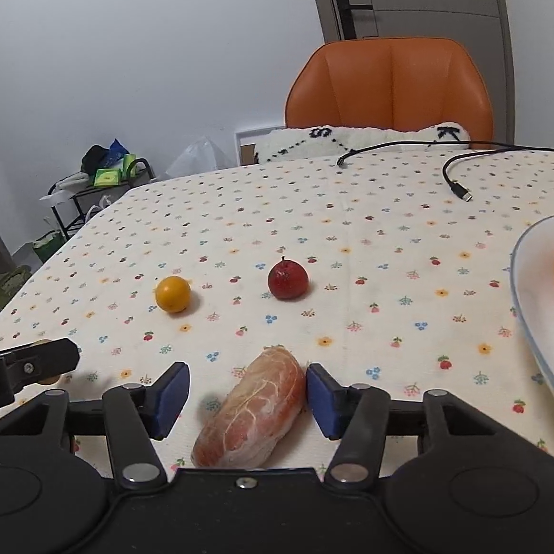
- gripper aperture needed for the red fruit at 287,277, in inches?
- The red fruit at 287,277 measures 1.0 inches across.
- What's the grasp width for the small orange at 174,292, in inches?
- For the small orange at 174,292, the width is 0.9 inches.
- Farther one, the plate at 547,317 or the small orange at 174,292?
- In terms of distance to the camera, between the plate at 547,317 and the small orange at 174,292 the larger belongs to the small orange.
